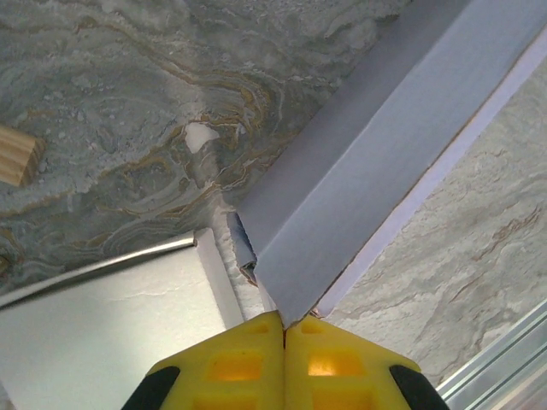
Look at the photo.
How far from the tips of my gripper is the wooden block at (21, 149)?
A. 0.115 m
B. 0.043 m
C. 0.070 m
D. 0.188 m
-> D
